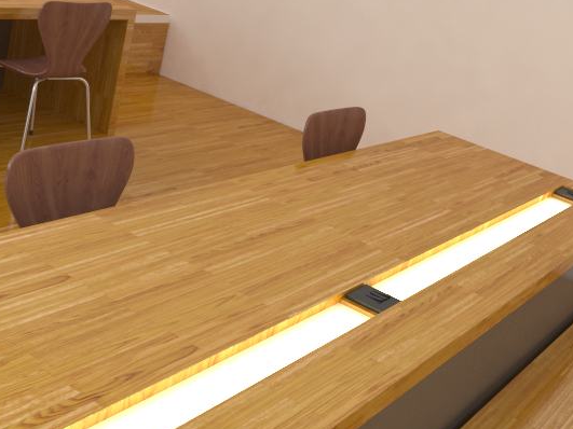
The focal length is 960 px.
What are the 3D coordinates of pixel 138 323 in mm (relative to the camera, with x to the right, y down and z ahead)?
(-246, 182, 1590)

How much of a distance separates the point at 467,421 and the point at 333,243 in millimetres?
514

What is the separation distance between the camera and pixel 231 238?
80.4 inches

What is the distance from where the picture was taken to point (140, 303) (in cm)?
166

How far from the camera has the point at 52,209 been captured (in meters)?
2.09

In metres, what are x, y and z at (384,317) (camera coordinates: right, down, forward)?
(0.19, 0.20, 1.85)

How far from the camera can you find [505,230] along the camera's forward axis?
264 centimetres

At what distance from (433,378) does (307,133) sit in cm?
117

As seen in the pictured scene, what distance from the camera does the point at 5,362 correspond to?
4.55 ft

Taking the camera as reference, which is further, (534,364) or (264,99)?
(264,99)

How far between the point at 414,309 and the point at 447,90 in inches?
127

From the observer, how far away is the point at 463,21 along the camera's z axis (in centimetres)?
486

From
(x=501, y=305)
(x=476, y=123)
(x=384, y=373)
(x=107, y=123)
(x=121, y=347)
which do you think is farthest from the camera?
(x=476, y=123)

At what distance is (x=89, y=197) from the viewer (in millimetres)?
2183

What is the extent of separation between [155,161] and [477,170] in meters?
1.74

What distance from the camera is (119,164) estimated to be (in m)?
2.23

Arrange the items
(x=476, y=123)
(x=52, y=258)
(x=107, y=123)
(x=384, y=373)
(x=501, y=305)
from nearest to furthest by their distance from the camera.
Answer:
(x=384, y=373)
(x=52, y=258)
(x=501, y=305)
(x=107, y=123)
(x=476, y=123)

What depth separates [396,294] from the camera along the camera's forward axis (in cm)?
203

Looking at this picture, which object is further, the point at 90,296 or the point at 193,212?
the point at 193,212

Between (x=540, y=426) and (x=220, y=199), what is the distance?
3.02 feet

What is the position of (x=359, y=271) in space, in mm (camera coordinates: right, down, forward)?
(157, 121, 2043)

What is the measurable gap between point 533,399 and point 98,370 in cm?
132
